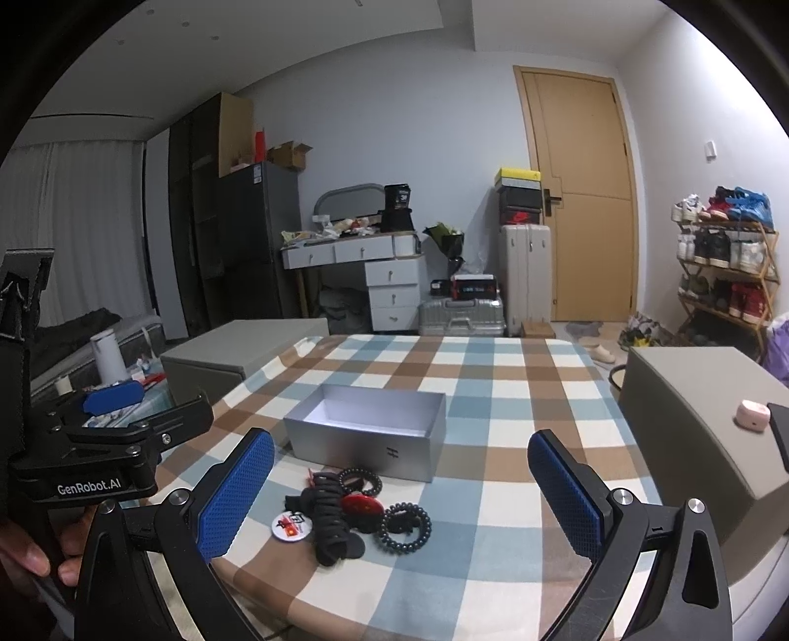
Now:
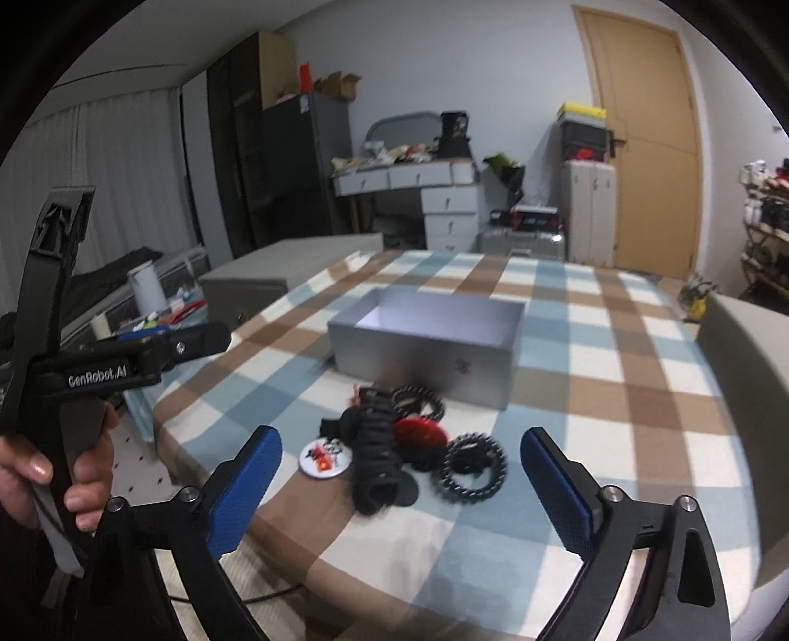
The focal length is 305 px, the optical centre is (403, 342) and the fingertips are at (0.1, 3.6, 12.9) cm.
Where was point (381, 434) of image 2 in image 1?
[332, 507]
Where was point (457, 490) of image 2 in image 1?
[393, 545]
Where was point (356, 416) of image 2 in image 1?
[312, 495]
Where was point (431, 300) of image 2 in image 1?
[368, 394]
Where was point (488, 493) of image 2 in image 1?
[417, 545]
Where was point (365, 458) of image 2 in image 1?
[322, 525]
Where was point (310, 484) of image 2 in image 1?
[282, 546]
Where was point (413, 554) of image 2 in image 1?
[365, 591]
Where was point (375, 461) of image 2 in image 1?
[329, 526]
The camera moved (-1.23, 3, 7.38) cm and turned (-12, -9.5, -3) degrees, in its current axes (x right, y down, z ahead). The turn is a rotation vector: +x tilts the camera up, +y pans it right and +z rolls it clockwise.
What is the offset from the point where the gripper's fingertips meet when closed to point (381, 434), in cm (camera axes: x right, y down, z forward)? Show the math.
In image 1: (332, 507)
Lens distortion: too large to triangulate
Estimated depth ≈ 19.7 cm
Right of the camera ≈ -1.5 cm
Down from the camera ≈ 6.1 cm
From the fingertips = (right, down, depth) - fingertips = (-1.5, 6.1, 19.7) - (0.1, 3.6, 12.9) = (-1.6, 2.5, 6.8) cm
Would closing now pinch that exact spot? no
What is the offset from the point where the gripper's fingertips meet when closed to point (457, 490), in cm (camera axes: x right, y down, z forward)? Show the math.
In image 1: (393, 545)
Lens distortion: too large to triangulate
Estimated depth ≈ 18.0 cm
Right of the camera ≈ 3.5 cm
Down from the camera ≈ 9.7 cm
From the fingertips = (right, down, depth) - fingertips = (3.5, 9.7, 18.0) - (0.1, 3.6, 12.9) = (3.4, 6.1, 5.1) cm
Would closing now pinch that exact spot? no
